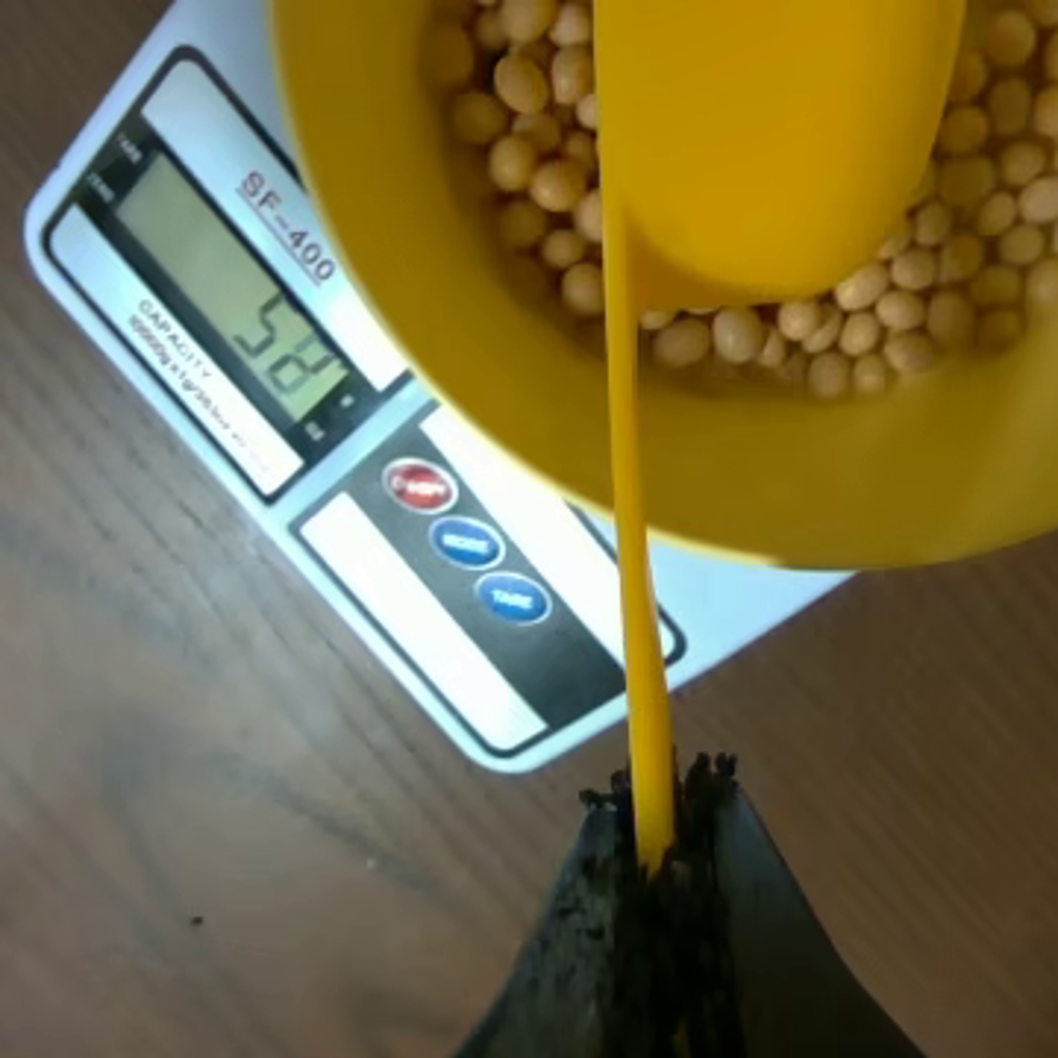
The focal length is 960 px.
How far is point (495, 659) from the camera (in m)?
0.197
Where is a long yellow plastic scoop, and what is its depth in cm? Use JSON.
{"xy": [771, 92], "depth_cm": 10.2}
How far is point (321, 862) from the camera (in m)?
0.244
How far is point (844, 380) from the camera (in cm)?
13.9
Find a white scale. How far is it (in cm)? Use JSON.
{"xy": [183, 254], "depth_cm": 17.7}
